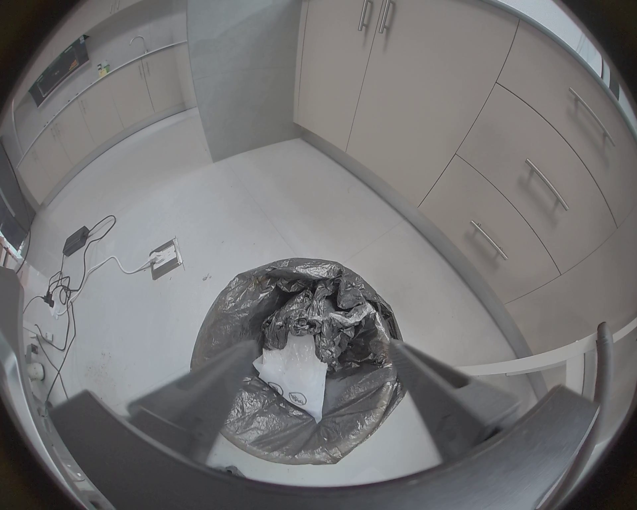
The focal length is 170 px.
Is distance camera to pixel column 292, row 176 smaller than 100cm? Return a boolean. True
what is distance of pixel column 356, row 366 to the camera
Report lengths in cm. I'd estimate 20cm.
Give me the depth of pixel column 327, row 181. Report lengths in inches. I'd estimate 28in.
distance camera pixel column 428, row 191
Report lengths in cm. I'd estimate 47cm.
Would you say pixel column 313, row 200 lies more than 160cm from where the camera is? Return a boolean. False
